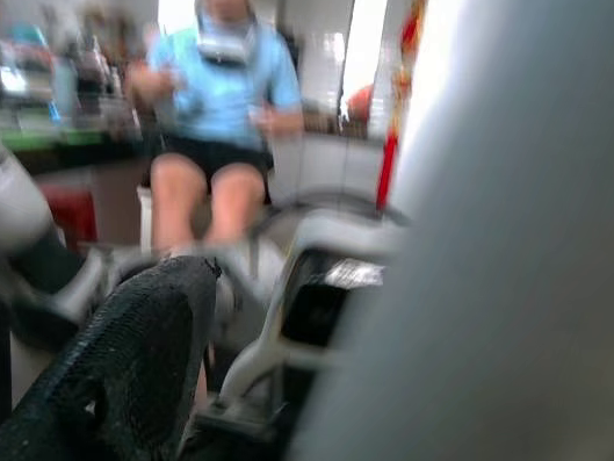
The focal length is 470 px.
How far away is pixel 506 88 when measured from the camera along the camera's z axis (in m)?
0.133

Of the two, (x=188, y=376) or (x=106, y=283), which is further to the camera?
(x=106, y=283)

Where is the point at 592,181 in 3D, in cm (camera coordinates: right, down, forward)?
(6.7, -1.1, 10.9)

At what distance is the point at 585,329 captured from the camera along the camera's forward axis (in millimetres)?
115

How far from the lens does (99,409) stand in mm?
65

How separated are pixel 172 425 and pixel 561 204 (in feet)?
0.321

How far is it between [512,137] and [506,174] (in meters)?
0.010

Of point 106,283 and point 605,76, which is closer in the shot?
point 605,76

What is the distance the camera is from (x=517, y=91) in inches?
4.93

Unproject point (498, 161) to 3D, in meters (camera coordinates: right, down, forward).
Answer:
(0.052, -0.019, 0.126)

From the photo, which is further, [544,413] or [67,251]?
[67,251]

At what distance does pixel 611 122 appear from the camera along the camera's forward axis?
10.7 cm

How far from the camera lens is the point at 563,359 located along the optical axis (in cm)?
11.9

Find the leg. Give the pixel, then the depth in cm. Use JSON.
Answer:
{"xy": [537, 232], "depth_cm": 11.6}

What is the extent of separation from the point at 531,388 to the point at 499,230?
0.042m

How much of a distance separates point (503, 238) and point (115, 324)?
0.094m

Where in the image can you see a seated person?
(218,92)

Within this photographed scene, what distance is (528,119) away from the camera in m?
0.119

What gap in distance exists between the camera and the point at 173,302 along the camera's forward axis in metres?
0.079
